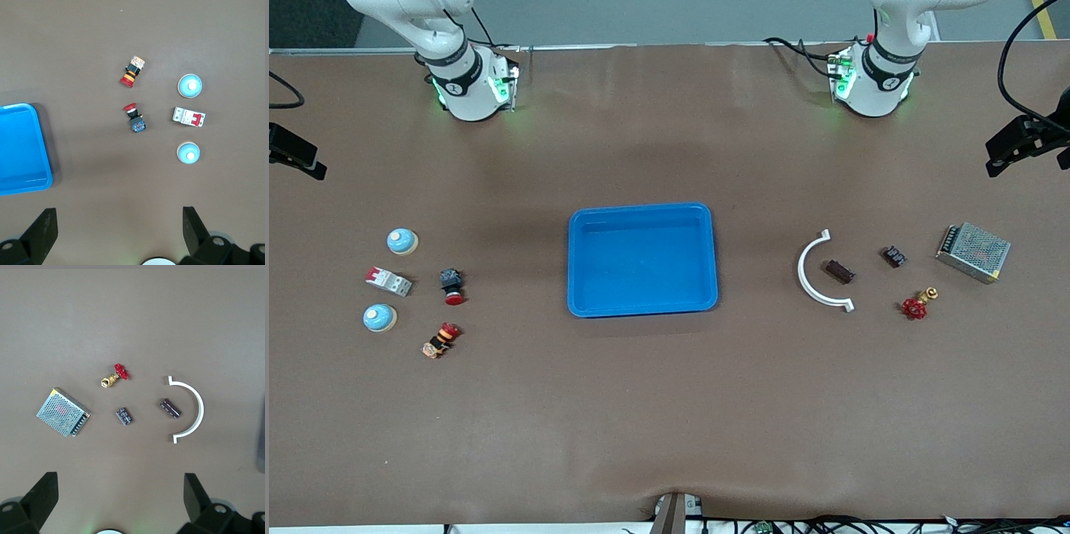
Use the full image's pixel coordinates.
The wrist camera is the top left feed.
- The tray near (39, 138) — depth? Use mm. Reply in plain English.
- From the viewpoint of this photo, the tray near (39, 138) is 607 millimetres away.
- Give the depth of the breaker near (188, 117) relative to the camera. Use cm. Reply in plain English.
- In this image, the depth of the breaker near (188, 117) is roughly 53.9 centimetres.
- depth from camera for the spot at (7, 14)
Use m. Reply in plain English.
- The depth of the spot at (7, 14) is 0.580 metres.
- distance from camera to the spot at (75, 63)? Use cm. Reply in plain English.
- In camera coordinates, the spot at (75, 63) has a depth of 59.3 centimetres.
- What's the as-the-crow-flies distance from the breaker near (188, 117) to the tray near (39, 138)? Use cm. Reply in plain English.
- A straight line from the breaker near (188, 117) to the tray near (39, 138) would be 41.5 centimetres long.
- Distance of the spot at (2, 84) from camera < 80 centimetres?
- yep
